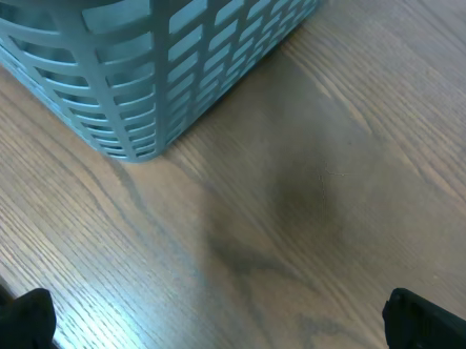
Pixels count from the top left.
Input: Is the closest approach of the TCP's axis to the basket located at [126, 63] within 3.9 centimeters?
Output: Nope
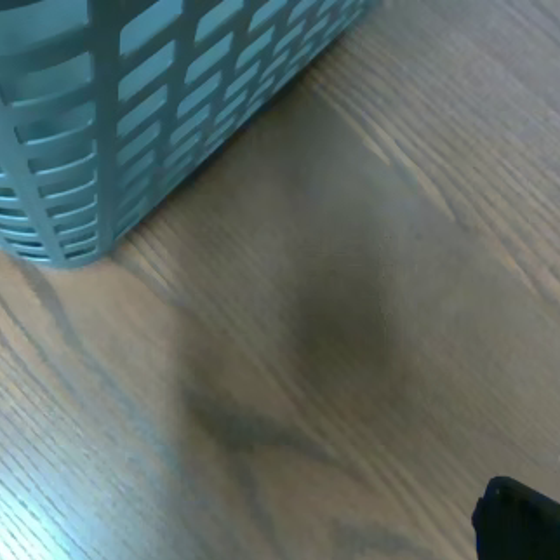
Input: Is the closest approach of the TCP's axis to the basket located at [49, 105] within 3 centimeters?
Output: Nope
